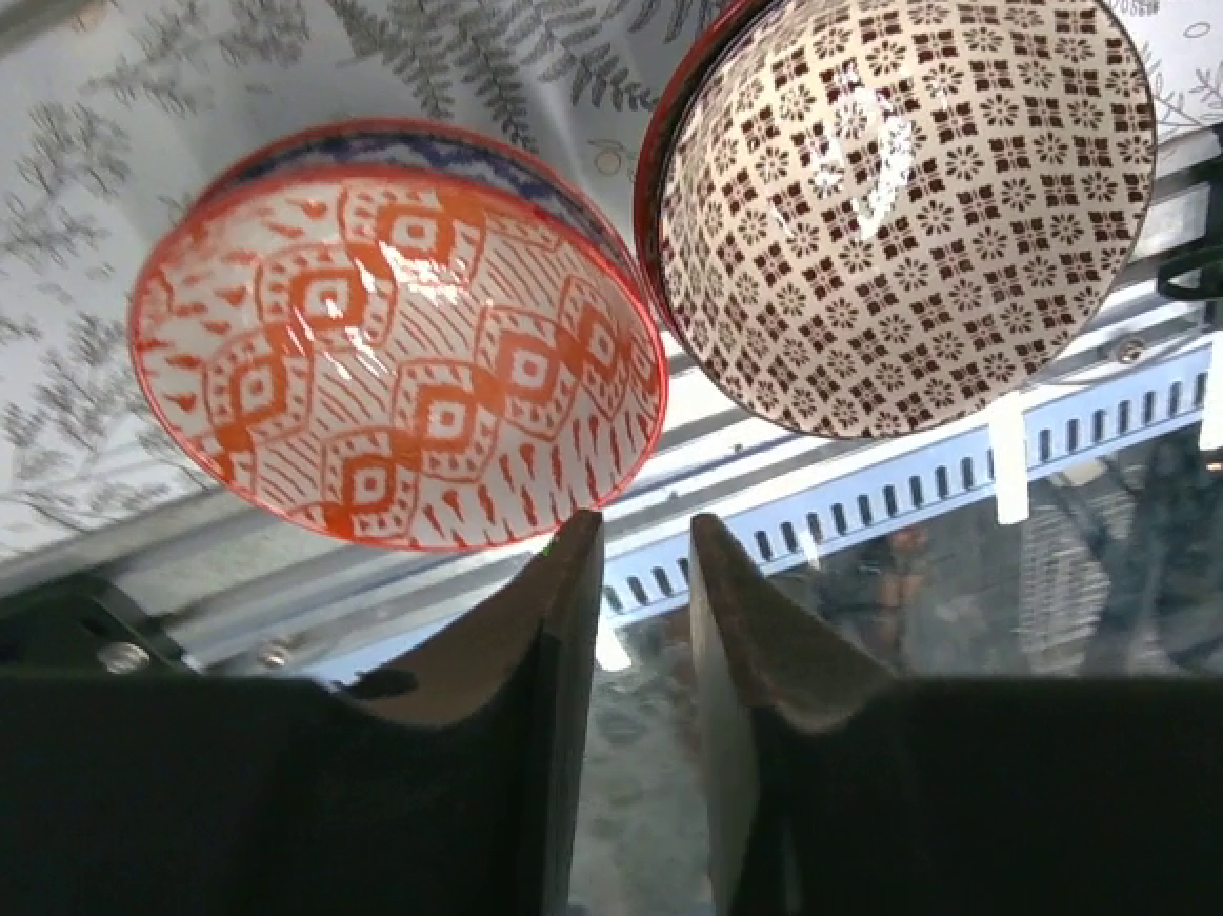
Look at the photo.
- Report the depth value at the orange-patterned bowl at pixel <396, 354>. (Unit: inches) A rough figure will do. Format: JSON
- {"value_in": 9}
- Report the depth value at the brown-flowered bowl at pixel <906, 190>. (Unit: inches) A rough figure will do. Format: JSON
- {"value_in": 9}
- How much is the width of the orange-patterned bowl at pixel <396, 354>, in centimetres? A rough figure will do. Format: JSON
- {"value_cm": 12}
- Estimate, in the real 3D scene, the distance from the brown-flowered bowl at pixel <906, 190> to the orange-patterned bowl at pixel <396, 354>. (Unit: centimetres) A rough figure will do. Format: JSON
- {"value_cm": 15}
